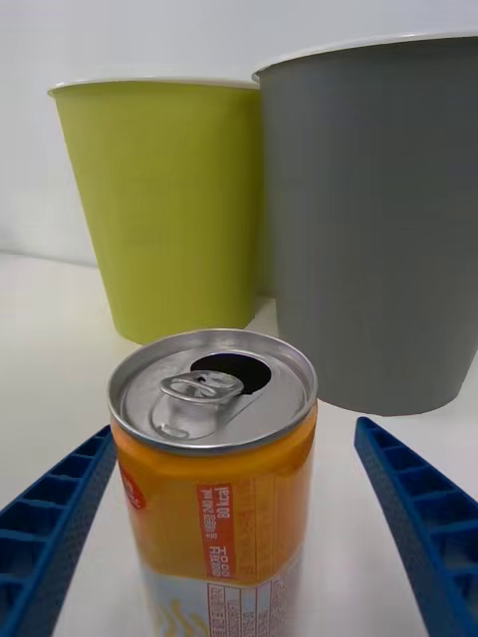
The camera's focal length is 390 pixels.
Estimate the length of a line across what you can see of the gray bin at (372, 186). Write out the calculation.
Physical size ≈ 22.7 cm
Opposite edges: (367, 47), (393, 414)
Apparent size = √((393 − 367)² + (414 − 47)²) = 368 px
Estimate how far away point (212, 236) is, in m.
0.346
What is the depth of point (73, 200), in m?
0.595
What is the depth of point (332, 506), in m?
0.214
